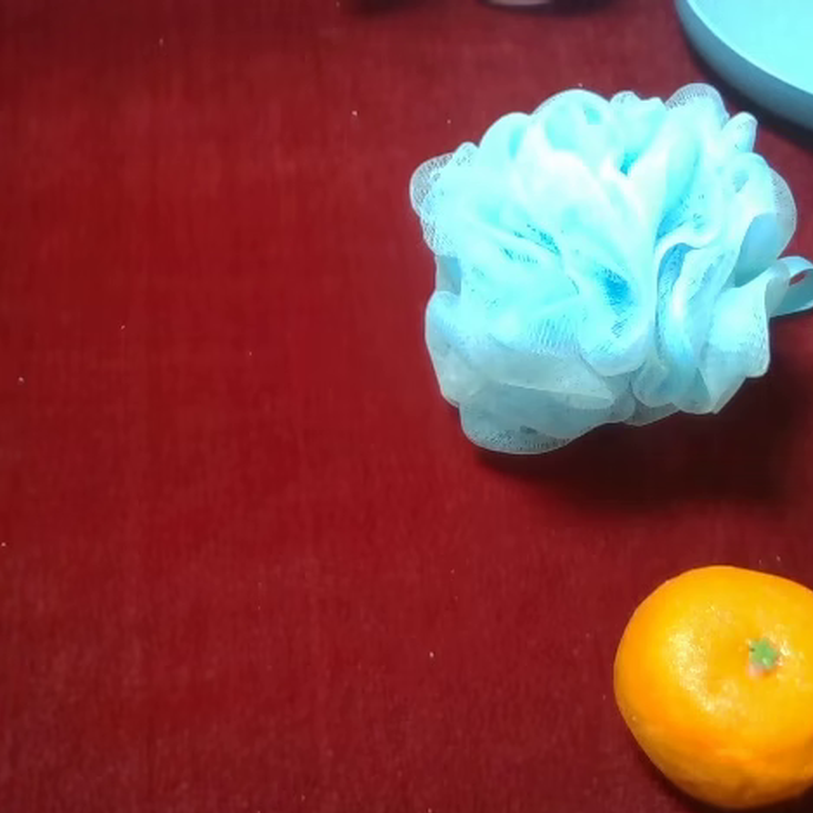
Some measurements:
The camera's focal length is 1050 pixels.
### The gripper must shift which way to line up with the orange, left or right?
Right

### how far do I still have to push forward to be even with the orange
159 mm

